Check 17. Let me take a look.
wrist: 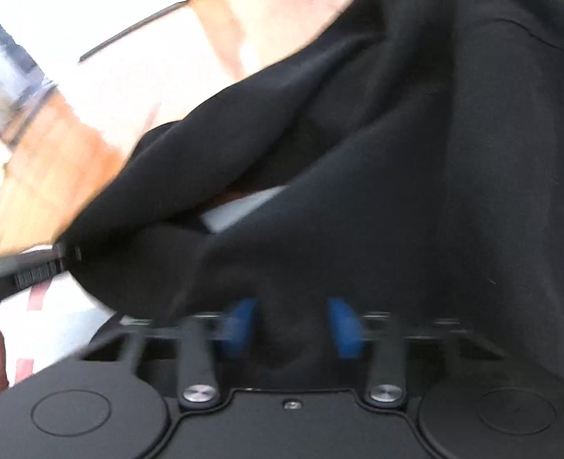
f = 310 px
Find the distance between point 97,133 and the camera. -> Approx. 23.8 inches
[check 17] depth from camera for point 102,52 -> Approx. 46.3 inches
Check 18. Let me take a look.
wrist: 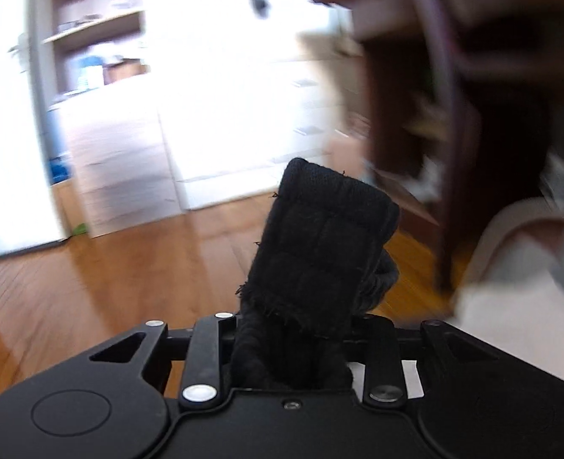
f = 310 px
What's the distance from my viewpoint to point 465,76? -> Approx. 15.7 inches
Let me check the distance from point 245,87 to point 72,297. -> Approx. 42.7 inches
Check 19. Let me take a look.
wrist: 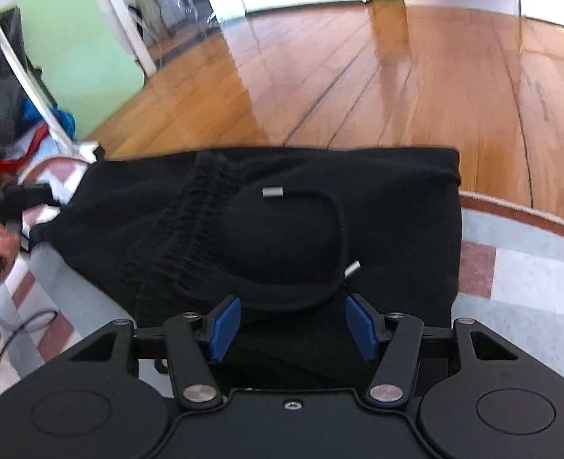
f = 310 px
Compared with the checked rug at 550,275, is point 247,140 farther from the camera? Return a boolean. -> True
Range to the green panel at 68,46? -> Approx. 29.6 inches
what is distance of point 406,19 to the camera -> Approx. 32.5 inches
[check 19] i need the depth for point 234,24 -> Approx. 57.0 inches
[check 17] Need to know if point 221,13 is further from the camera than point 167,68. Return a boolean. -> True
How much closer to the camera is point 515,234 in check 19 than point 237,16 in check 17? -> 17.7 inches
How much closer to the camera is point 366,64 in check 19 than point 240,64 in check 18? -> 24.9 inches
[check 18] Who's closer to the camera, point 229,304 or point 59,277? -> Point 229,304
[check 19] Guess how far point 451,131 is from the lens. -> Approx. 15.7 inches
